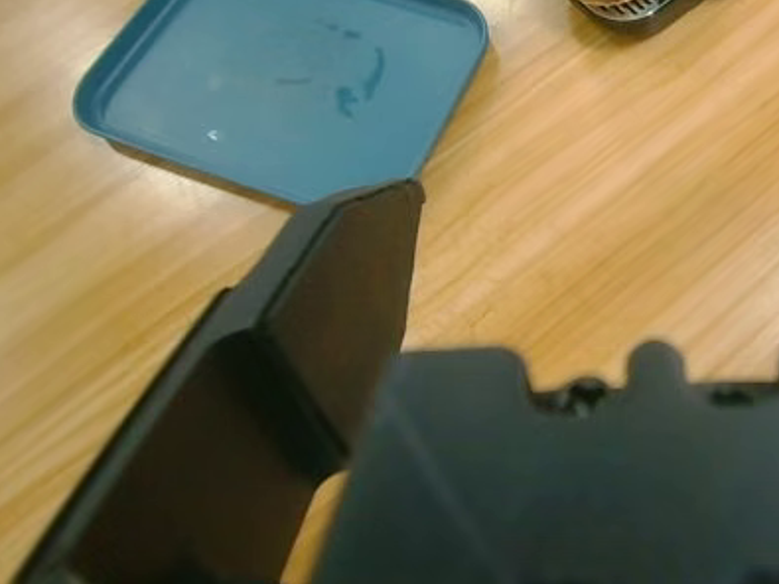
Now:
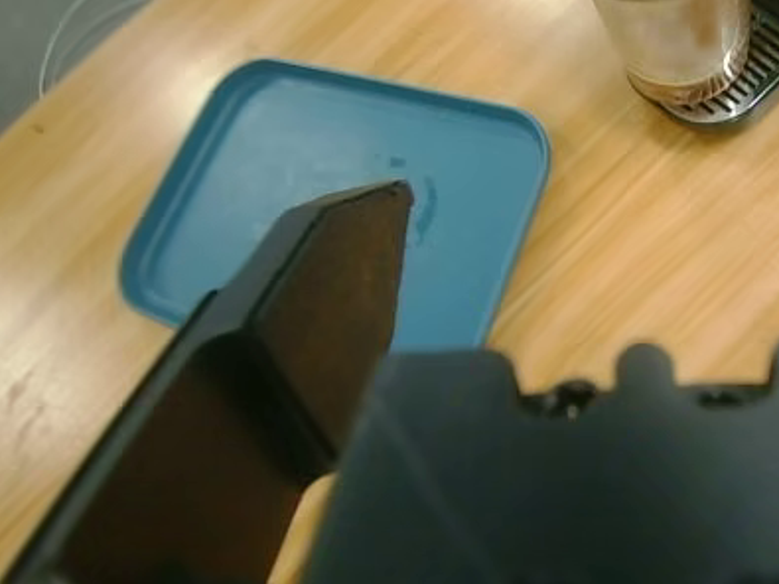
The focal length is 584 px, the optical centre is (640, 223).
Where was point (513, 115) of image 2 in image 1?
[460, 5]
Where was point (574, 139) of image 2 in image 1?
[510, 30]
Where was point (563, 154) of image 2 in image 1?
[498, 41]
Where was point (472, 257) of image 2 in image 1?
[412, 111]
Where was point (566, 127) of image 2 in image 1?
[504, 20]
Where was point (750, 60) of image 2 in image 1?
out of view
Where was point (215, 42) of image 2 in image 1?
out of view
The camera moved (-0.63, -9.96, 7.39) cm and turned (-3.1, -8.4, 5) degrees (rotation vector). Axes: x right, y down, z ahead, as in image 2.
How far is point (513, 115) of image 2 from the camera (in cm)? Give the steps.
Same point in image 1: (460, 5)
Lens distortion: small
With the camera's turn undone = (460, 5) rotated by (3.1, 8.4, -5) degrees = (528, -10)
Parallax in y = -10 - 115 = -125 px
Pixels from centre = -10 - 223 = -233 px
Depth = (focal length × move down - pixels from centre × move ahead) / parallax = (584 × (-9.96) - (-233) × 7.39) / (-125) = (-5816.64 - (-1721.87)) / (-125) = -4094.77 / (-125) = 32.8 cm
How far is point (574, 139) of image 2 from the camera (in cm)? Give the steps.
Same point in image 1: (510, 30)
Lens distortion: small
With the camera's turn undone = (510, 30) rotated by (3.1, 8.4, -5) degrees = (578, 8)
Parallax in y = 8 - 139 = -131 px
Pixels from centre = 8 - 223 = -215 px
Depth = (focal length × move down - pixels from centre × move ahead) / parallax = (584 × (-9.96) - (-215) × 7.39) / (-131) = (-5816.64 - (-1588.85)) / (-131) = -4227.79 / (-131) = 32.3 cm
